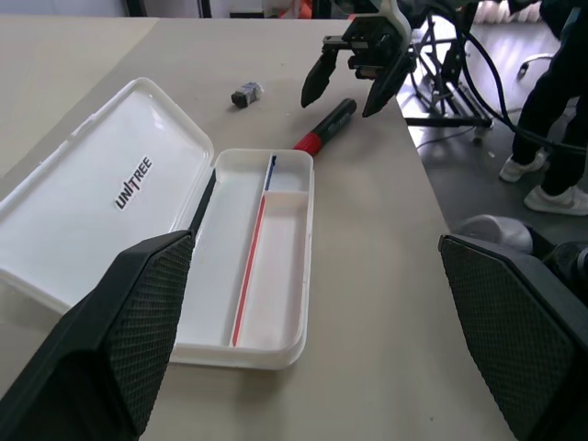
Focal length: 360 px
I need the actual distance from the spot at [297, 193] to the spot at [109, 225], not the on-screen one.
A: 23 cm
B: 14 cm
C: 37 cm
D: 59 cm
-> B: 14 cm
What's the z-distance of the spot at [255, 327] from the camera?
A: 13 cm
B: 22 cm
-> B: 22 cm
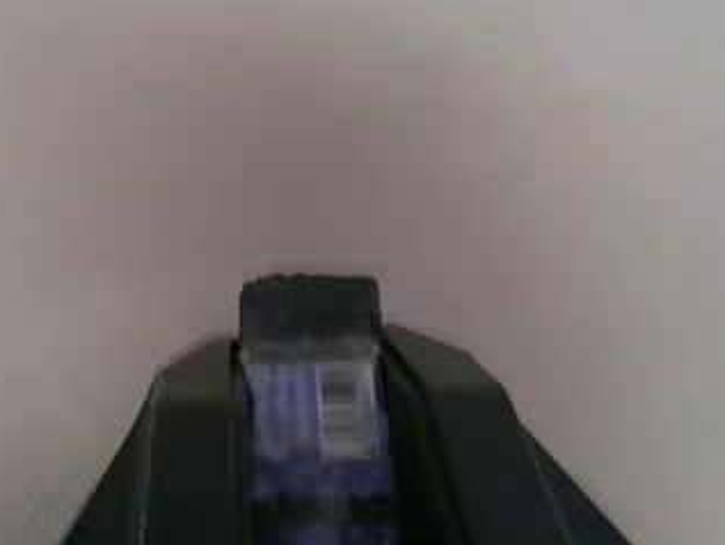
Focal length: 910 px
I need the actual distance from the spot at [323, 330] to the spot at [492, 406], not the on-screen one.
A: 9 cm
B: 2 cm
C: 4 cm
-> B: 2 cm
What's the z-distance of the spot at [5, 353] from the camera?
A: 10 cm
B: 7 cm
-> A: 10 cm
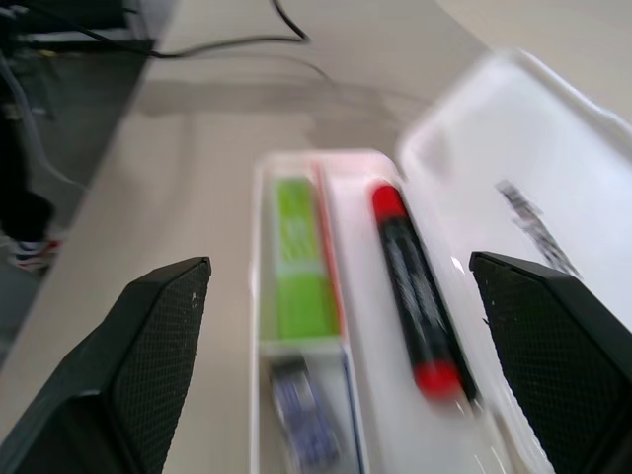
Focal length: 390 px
I need the actual distance from the spot at [589, 268] to the spot at [513, 299], not the on-screen one.
A: 10 cm
B: 19 cm
-> A: 10 cm
What's the z-distance of the spot at [355, 406] from the camera?
A: 4 cm
B: 8 cm
C: 16 cm
D: 2 cm
-> C: 16 cm
